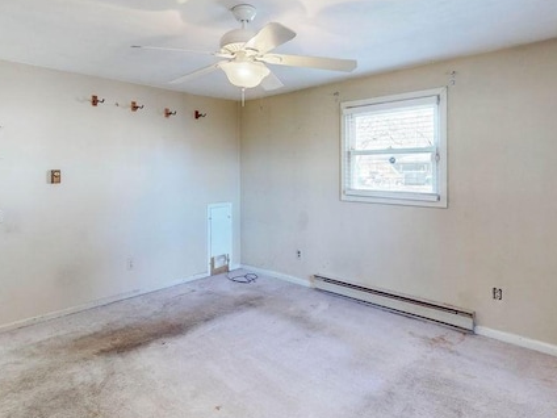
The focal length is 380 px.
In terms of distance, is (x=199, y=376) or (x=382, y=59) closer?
(x=199, y=376)

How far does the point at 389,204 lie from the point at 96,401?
3.04 metres

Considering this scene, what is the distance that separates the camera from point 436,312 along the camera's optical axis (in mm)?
3626

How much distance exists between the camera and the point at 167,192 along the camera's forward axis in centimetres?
449

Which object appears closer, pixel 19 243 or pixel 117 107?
pixel 19 243

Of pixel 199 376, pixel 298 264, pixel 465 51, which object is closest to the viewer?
pixel 199 376

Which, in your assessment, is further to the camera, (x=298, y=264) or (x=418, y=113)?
(x=298, y=264)

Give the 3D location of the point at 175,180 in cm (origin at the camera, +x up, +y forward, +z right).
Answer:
(34, 456, -126)

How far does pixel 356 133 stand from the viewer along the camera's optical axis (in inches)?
164

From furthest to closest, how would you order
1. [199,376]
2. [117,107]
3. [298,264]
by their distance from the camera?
[298,264] > [117,107] > [199,376]

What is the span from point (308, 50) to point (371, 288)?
8.02 feet

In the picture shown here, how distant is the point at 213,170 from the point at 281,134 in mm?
1016

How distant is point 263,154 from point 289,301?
1.97 metres

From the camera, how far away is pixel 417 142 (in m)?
3.75

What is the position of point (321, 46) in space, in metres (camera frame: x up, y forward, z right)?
(1.26, 3.00, 0.32)

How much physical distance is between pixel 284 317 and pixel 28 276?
2.41m

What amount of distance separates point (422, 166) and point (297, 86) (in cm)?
163

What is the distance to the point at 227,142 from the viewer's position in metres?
5.19

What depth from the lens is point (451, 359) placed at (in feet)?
9.75

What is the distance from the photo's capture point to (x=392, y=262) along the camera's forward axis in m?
3.99

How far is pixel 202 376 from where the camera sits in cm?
258

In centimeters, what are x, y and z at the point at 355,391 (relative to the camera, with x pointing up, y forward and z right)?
(-115, 250, 48)

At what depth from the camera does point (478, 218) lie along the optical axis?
344 centimetres
